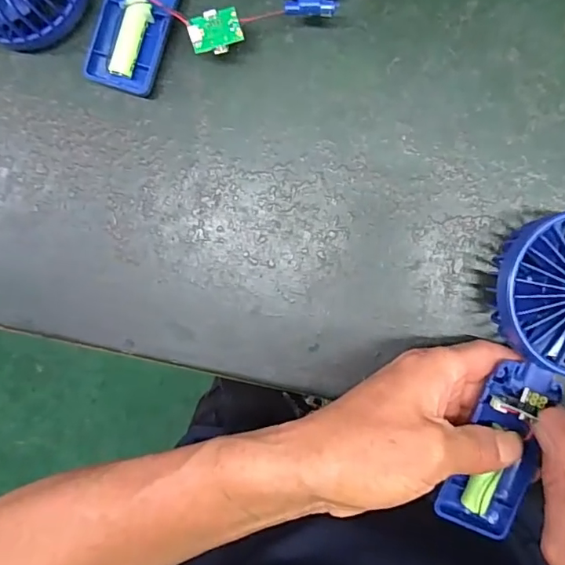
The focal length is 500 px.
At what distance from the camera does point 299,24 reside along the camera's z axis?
0.308 m

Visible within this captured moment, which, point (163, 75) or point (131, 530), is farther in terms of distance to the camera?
point (163, 75)

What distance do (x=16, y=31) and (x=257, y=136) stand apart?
0.159 m

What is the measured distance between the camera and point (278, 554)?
32.0 centimetres

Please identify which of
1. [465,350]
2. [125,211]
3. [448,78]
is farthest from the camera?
[125,211]

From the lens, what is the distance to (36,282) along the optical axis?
342 mm

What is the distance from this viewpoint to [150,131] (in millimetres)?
325

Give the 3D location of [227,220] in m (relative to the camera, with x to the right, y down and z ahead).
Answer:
(-0.035, -0.040, 0.322)

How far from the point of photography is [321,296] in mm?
319

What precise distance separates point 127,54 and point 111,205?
3.81 inches

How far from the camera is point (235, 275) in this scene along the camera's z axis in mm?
324

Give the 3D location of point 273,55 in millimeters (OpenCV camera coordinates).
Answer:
(-6, -146, 313)

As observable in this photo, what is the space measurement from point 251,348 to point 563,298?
18.5 cm

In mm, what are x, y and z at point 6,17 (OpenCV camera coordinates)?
(-164, -158, 294)

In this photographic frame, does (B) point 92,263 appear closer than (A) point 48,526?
No

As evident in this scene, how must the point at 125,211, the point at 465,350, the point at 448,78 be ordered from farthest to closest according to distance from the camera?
the point at 125,211 > the point at 448,78 > the point at 465,350

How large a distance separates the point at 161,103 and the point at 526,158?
0.234 m

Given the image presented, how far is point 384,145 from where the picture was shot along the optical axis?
307 millimetres

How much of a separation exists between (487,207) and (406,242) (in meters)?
0.054

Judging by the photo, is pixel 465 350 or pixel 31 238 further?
pixel 31 238

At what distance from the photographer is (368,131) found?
308 millimetres

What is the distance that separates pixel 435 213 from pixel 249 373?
157mm

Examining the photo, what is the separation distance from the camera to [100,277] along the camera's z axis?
0.336 meters
